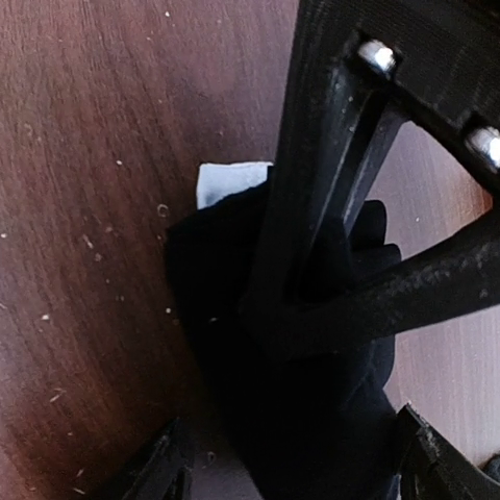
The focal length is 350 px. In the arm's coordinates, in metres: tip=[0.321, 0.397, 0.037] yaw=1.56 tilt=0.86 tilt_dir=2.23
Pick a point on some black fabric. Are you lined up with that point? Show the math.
Black fabric: pixel (307, 422)
Going straight down, the gripper lands at: (294, 436)
Error right in the picture: about -0.003 m
Error up in the picture: about 0.008 m
Picture right, in the arm's axes = (cos(yaw), sin(yaw)) = (cos(1.56), sin(1.56)) = (0.011, 1.000)
Picture up, in the arm's axes = (-sin(yaw), cos(yaw)) = (-1.000, 0.011)
Move = error right * picture right + error up * picture up = -0.003 * (0.011, 1.000) + 0.008 * (-1.000, 0.011) = (-0.008, -0.003) m
Goal = tip + move = (0.321, 0.397) + (-0.008, -0.003) = (0.313, 0.394) m
Length of the move = sqrt((-0.008)^2 + (-0.003)^2) = 0.009 m
Lined up (within 0.02 m)? 0.009 < 0.02, so yes
